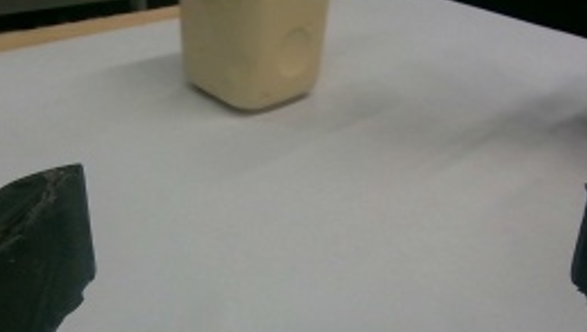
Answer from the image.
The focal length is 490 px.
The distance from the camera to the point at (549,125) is 36.9 centimeters.
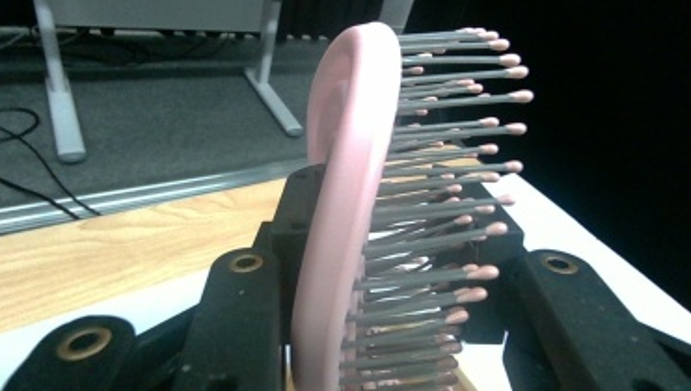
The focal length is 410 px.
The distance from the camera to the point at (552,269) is 7.3 centimeters.
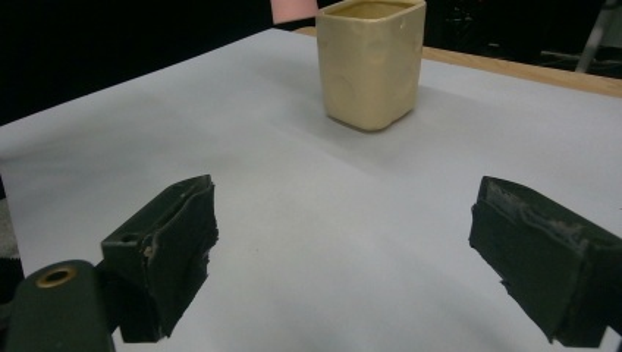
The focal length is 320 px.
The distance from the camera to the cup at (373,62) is 27.4 centimeters.
